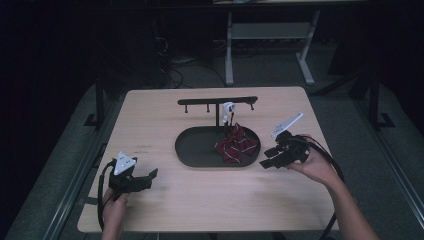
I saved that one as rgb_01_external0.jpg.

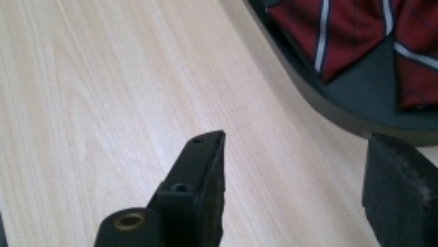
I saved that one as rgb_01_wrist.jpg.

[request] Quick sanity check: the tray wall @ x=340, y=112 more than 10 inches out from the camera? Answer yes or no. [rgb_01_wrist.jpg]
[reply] no
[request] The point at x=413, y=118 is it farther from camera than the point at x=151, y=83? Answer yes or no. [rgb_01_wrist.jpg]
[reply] no
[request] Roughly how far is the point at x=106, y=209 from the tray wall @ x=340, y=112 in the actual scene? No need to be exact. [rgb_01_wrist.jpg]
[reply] approximately 6 inches
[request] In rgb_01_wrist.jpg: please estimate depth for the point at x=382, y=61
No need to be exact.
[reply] approximately 8 inches
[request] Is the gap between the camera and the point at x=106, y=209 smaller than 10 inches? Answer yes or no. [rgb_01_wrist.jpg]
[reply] yes
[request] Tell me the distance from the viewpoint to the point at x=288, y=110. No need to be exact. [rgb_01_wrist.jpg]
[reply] approximately 8 inches
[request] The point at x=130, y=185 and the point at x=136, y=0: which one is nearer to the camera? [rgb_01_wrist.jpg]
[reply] the point at x=130, y=185
